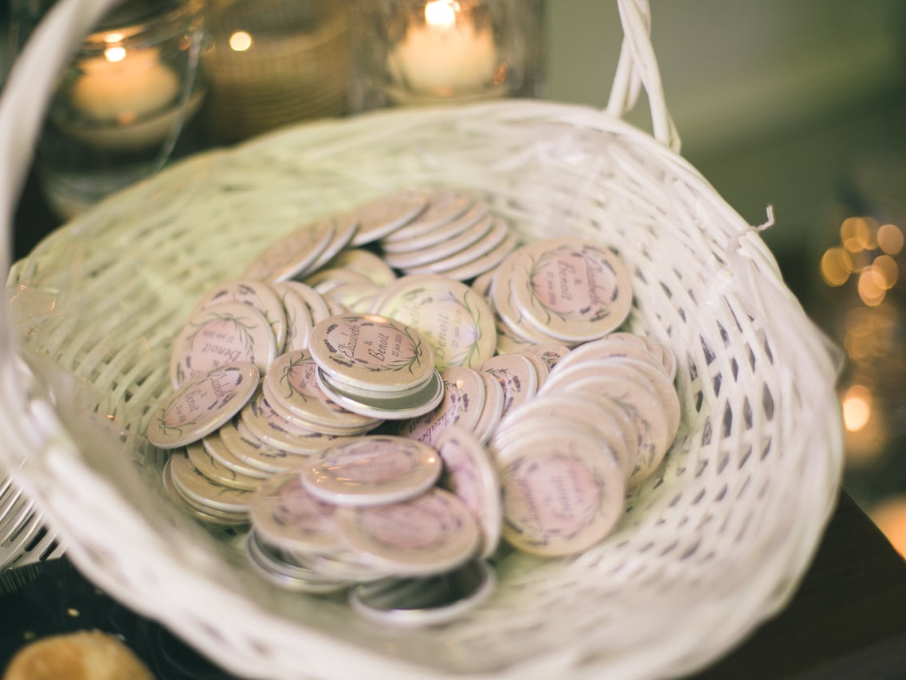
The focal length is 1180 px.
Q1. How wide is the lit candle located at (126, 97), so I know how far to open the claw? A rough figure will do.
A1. 4 centimeters

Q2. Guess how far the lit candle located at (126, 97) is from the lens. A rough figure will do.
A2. 50 centimeters

